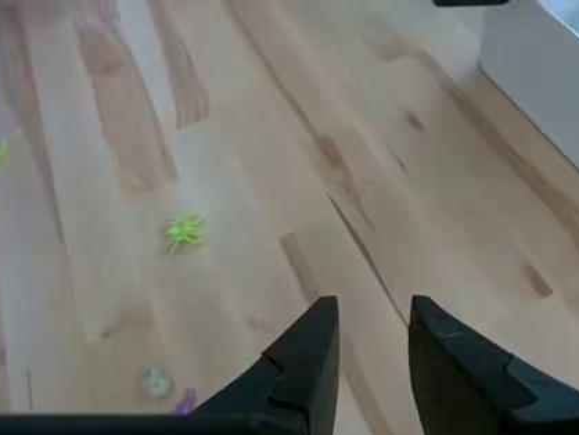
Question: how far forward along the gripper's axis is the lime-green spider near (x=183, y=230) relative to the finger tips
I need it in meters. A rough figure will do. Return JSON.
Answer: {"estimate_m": 0.19}

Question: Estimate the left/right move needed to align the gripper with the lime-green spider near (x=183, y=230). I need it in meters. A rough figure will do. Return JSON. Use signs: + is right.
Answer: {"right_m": -0.11}

